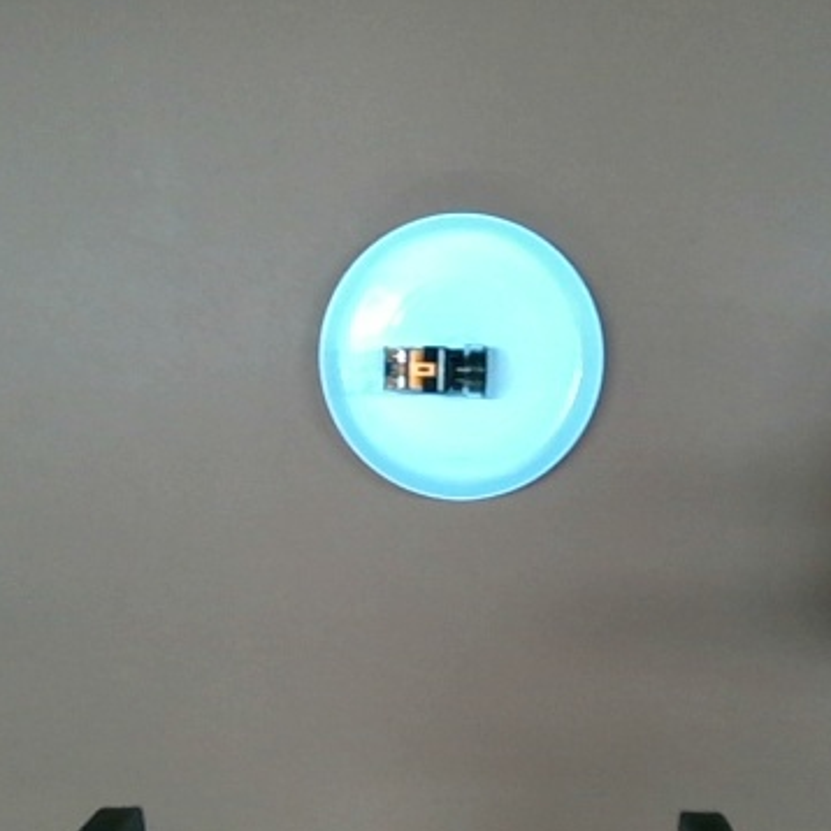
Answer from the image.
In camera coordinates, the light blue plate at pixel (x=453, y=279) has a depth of 59.2 centimeters.
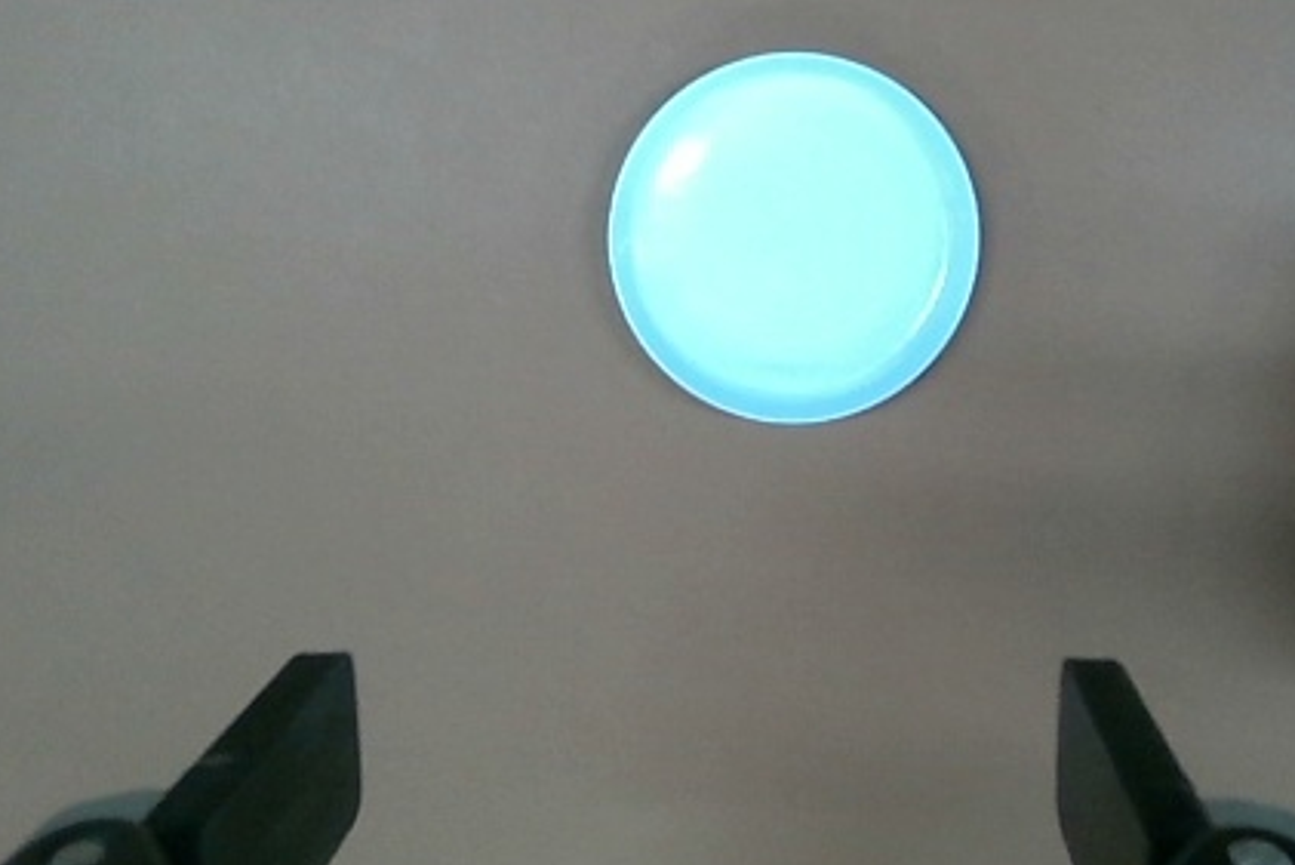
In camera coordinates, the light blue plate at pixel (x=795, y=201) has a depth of 60.8 centimeters.
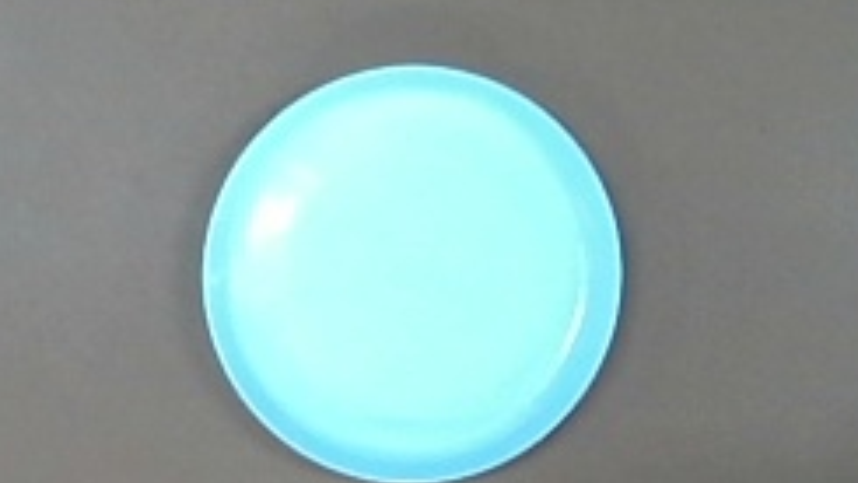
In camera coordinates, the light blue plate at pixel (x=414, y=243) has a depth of 61.4 centimeters.
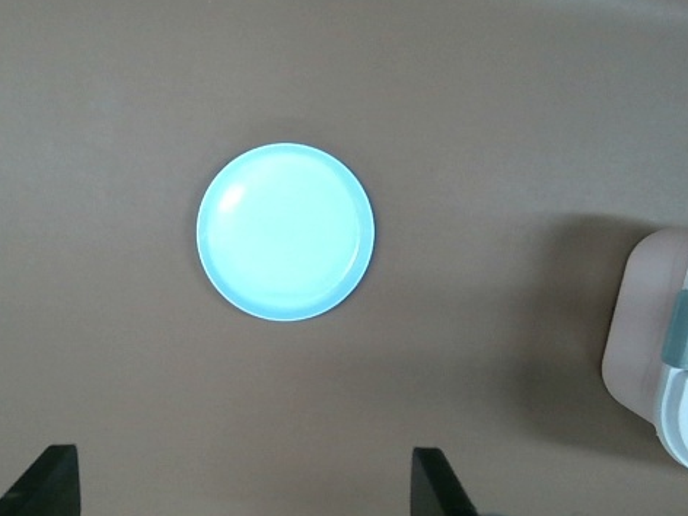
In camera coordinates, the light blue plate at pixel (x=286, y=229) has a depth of 60.2 centimeters.
